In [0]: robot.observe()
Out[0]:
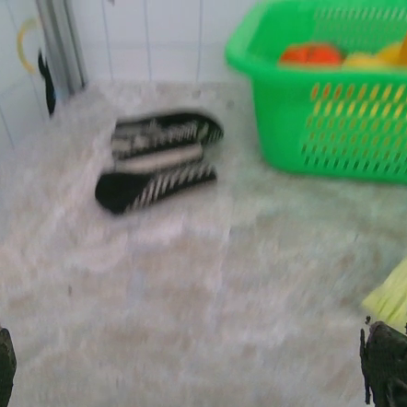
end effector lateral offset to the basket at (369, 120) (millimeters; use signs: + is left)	-123
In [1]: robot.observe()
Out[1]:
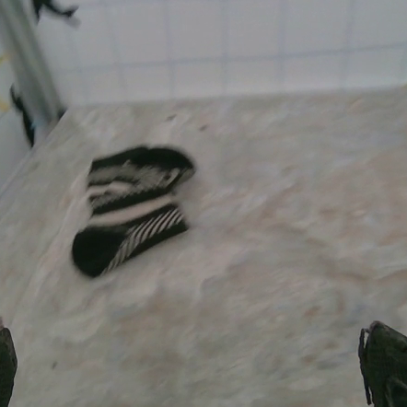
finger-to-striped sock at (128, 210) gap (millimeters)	230
